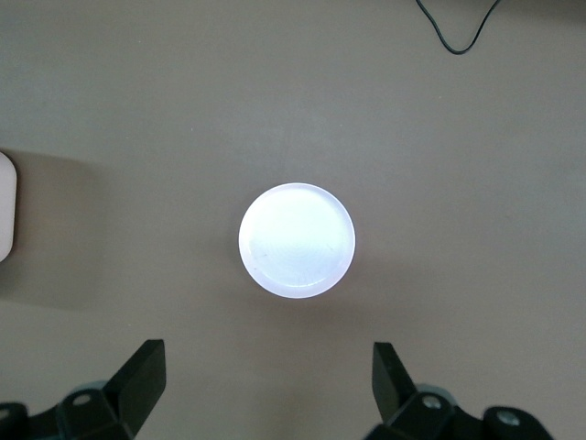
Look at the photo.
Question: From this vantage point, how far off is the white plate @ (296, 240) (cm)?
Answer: 58.0 cm

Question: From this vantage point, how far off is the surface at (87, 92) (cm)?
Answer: 58.3 cm

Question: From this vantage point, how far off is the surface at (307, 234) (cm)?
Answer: 57.9 cm

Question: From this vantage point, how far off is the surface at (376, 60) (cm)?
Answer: 56.1 cm

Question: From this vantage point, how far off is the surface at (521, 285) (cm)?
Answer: 57.6 cm

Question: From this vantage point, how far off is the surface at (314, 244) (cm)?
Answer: 58.0 cm

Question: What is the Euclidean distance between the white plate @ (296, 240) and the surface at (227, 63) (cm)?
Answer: 30.7 cm

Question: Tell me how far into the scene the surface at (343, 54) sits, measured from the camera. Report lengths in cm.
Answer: 56.2 cm

